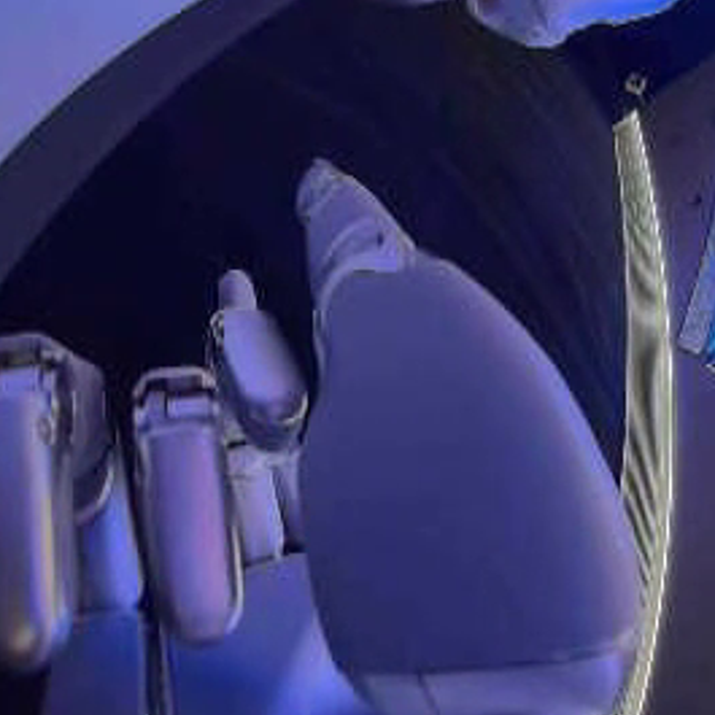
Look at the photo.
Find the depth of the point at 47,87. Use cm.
Roughly 14.2 cm from the viewpoint.
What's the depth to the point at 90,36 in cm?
It's 14.9 cm away.
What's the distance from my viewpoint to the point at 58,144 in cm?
Its depth is about 18.9 cm.
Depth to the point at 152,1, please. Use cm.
The point at 152,1 sits about 17.9 cm away.
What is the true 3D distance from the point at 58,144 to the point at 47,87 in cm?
My estimate is 5.7 cm.
